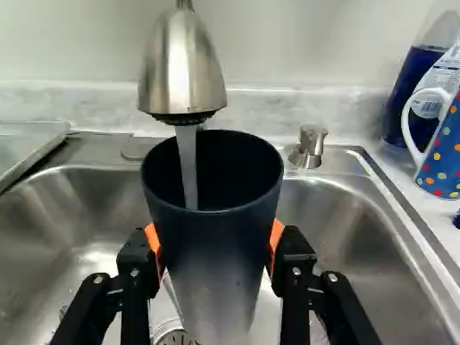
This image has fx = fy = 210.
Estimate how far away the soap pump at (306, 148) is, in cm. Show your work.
Real size ≈ 6.9 cm
Edge pixels: (302, 168), (311, 124)
Size in pixels = √((311 - 302)² + (168 - 124)²) = 45 px
Distance from the camera = focal length × real size / size in pixels = 210 × 6.9 / 45 = 32.2 cm
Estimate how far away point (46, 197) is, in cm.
35.4
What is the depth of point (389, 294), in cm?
24.0
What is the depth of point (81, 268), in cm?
41.6
